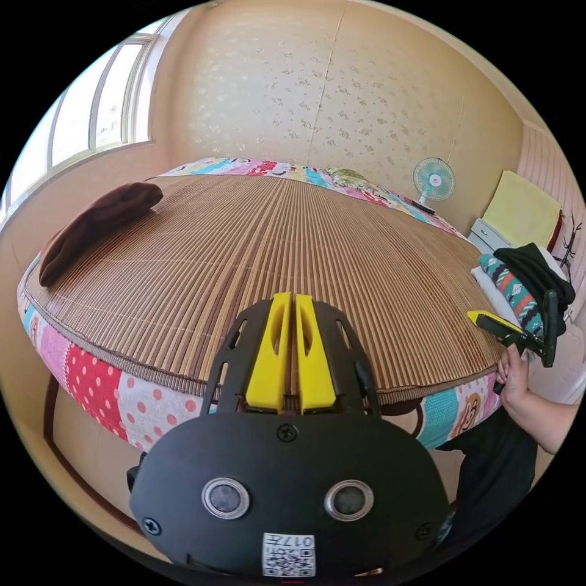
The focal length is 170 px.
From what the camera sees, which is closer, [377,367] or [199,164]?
[377,367]

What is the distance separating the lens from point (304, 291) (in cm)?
27.0

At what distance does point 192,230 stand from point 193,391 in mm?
359

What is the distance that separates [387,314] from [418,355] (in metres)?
0.087

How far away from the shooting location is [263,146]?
1357mm

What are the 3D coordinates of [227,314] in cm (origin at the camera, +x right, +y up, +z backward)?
(-8.7, -1.8, -21.2)

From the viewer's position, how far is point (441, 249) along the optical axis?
2.034 feet

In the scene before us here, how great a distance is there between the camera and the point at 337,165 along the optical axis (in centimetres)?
146.3

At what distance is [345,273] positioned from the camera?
324 mm

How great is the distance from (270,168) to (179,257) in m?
1.250

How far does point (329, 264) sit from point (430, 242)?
679mm

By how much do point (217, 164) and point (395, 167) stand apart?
1.790 metres

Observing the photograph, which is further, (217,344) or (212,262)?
(212,262)

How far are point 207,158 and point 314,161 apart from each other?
114.1 cm

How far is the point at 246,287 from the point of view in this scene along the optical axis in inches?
9.85

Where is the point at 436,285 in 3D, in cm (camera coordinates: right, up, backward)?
(39.2, 3.8, -38.1)

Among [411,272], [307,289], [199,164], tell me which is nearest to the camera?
[307,289]

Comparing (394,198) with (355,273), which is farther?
(394,198)

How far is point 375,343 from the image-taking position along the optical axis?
22.3 centimetres

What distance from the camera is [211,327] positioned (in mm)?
194

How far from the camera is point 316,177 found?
1.134m

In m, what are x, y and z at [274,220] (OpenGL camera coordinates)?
(-0.056, 0.212, -0.433)

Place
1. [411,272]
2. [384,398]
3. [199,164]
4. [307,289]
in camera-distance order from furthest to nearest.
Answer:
[199,164] → [411,272] → [307,289] → [384,398]
